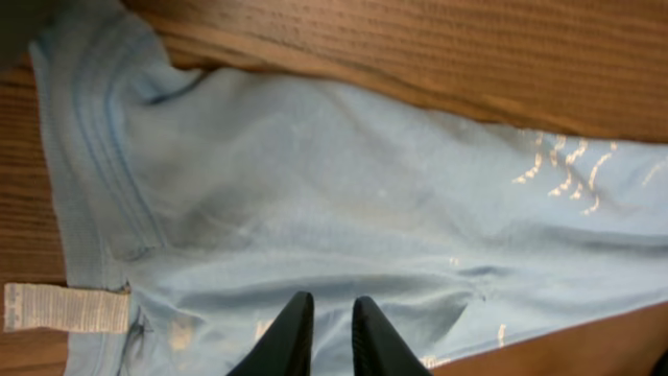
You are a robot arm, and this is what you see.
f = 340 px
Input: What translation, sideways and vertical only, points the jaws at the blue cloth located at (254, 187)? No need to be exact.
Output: 38 millimeters left, 1 millimeter up
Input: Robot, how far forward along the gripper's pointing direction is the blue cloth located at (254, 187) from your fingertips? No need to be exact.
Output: 76 millimeters
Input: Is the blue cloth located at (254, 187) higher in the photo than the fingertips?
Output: yes
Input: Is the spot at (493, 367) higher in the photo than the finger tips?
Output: no
